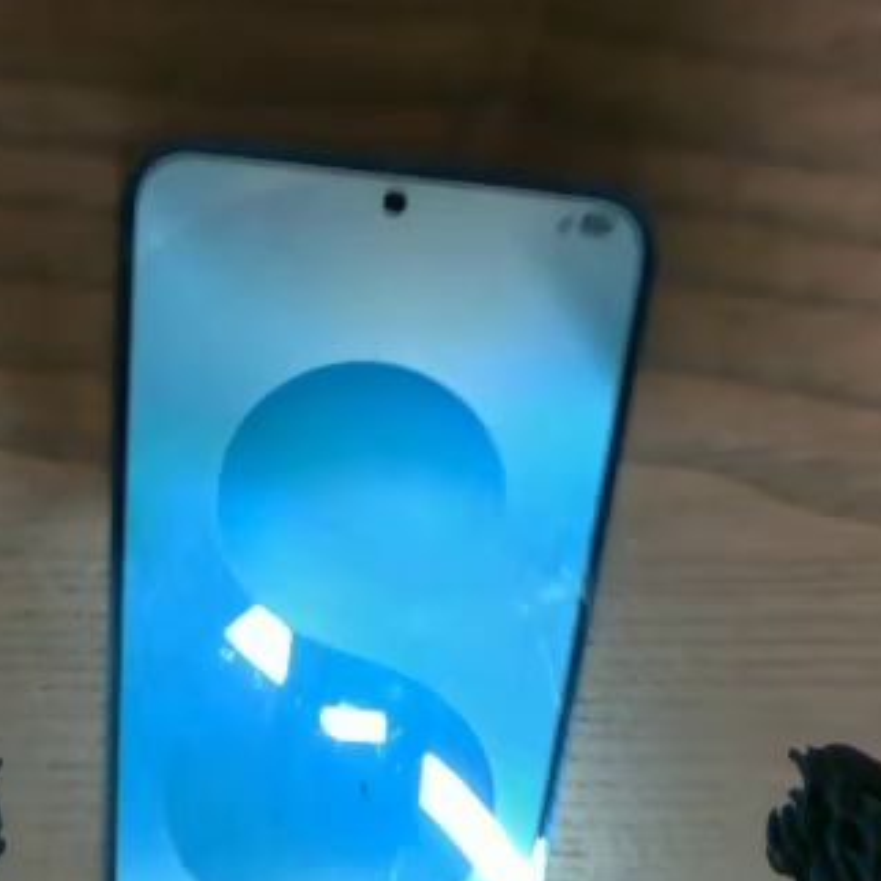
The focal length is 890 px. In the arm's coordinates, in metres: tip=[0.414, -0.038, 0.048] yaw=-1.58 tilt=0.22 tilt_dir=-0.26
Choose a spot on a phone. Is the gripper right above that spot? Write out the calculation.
Phone: pixel (384, 310)
Going straight down, the gripper lands at: (360, 631)
Gap right in the image ≈ 0.004 m
Gap up in the image ≈ 0.049 m
Image right, in the arm's axes = (cos(yaw), sin(yaw)) = (cos(-1.58), sin(-1.58)) = (-0.009, -1.000)
Image up, in the arm's axes = (-sin(yaw), cos(yaw)) = (1.000, -0.009)
Move = gap right · image right + gap up · image up = 0.004 · (-0.009, -1.000) + 0.049 · (1.000, -0.009) = (0.049, -0.004) m
New position = tip + move = (0.414, -0.038) + (0.049, -0.004) = (0.463, -0.042) m
Distance to move = √(0.049² + (-0.004)²) = 0.049 m
Lined up (within 0.02 m)? 0.049 ≥ 0.02, so no
